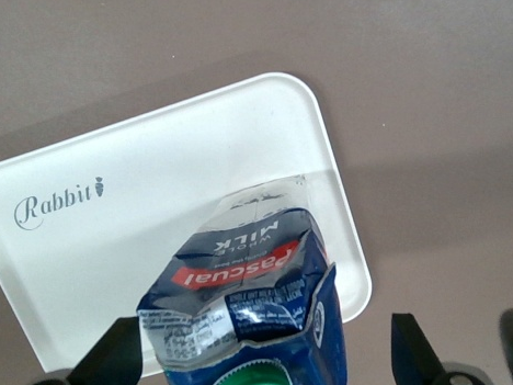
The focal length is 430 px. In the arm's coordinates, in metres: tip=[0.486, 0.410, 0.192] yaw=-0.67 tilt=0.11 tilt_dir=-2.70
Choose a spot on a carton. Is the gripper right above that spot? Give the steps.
Carton: at (242, 309)
Where the gripper would land: (266, 321)
Offset right in the image ≈ -0.006 m
Offset up in the image ≈ 0.013 m
Image right, in the arm's axes = (cos(yaw), sin(yaw)) = (cos(-0.67), sin(-0.67)) = (0.784, -0.621)
Image up, in the arm's axes = (-sin(yaw), cos(yaw)) = (0.621, 0.784)
Move = offset right × image right + offset up × image up = -0.006 × (0.784, -0.621) + 0.013 × (0.621, 0.784) = (0.003, 0.014) m
New position = tip + move = (0.486, 0.410) + (0.003, 0.014) = (0.489, 0.424) m
Distance to move = √(0.003² + 0.014²) = 0.014 m
Lined up (within 0.02 m)? 0.014 < 0.02, so yes
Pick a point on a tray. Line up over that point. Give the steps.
Tray: at (105, 221)
Where the gripper would land: (266, 321)
Offset right in the image ≈ -0.154 m
Offset up in the image ≈ -0.023 m, after correcting for the viewing angle (in raw pixels, the point is above the landing spot)
Image right, in the arm's axes = (cos(yaw), sin(yaw)) = (cos(-0.67), sin(-0.67)) = (0.784, -0.621)
Image up, in the arm's axes = (-sin(yaw), cos(yaw)) = (0.621, 0.784)
Move = offset right × image right + offset up × image up = -0.154 × (0.784, -0.621) + (-0.023) × (0.621, 0.784) = (-0.135, 0.078) m
New position = tip + move = (0.486, 0.410) + (-0.135, 0.078) = (0.351, 0.488) m
Distance to move = √((-0.135)² + 0.078²) = 0.156 m
Lined up before moving (within 0.02 m)? 0.156 ≥ 0.02, so no
